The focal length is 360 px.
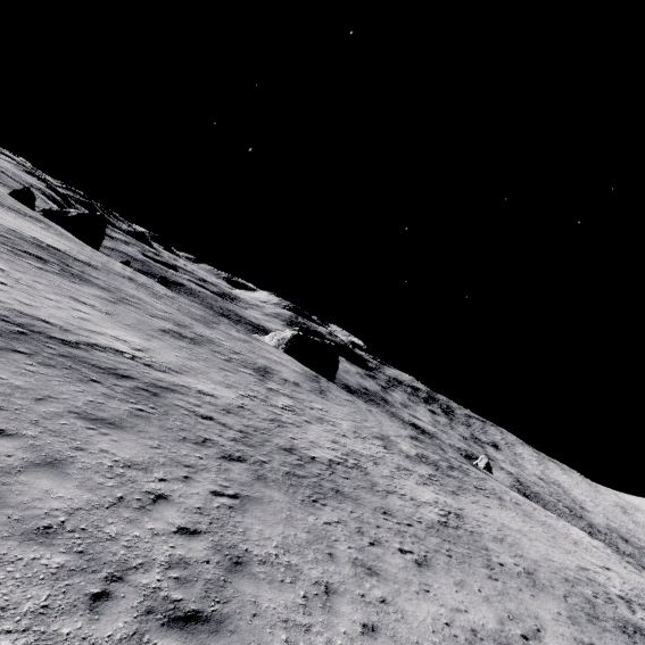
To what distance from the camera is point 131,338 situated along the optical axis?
1914cm

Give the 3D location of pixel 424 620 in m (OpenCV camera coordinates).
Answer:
(2.39, 7.04, 8.80)

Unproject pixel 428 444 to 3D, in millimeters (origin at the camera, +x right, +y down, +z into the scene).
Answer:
(11830, 13781, 41771)

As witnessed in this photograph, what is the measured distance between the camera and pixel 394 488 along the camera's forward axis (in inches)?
721

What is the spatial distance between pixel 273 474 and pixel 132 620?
732 centimetres

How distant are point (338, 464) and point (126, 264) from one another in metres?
61.5

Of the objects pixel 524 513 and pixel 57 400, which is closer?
pixel 57 400

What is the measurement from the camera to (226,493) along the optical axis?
9.40 m

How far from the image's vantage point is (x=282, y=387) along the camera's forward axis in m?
29.3

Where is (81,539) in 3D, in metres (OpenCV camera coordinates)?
(-3.82, 3.44, 5.66)

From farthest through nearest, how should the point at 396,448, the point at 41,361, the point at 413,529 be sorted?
the point at 396,448
the point at 413,529
the point at 41,361

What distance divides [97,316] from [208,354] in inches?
328

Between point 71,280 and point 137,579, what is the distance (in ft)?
83.7

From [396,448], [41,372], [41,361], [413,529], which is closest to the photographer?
[41,372]

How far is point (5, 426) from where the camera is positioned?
7.18 m

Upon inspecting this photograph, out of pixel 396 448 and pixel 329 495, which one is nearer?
pixel 329 495

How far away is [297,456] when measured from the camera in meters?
15.2

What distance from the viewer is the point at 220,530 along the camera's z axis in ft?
25.6

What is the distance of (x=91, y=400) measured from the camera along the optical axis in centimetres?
1016

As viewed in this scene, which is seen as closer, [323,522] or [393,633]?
[393,633]

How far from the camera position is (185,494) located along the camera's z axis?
8.37m

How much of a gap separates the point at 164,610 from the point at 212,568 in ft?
4.52

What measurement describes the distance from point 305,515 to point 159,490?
4445 millimetres
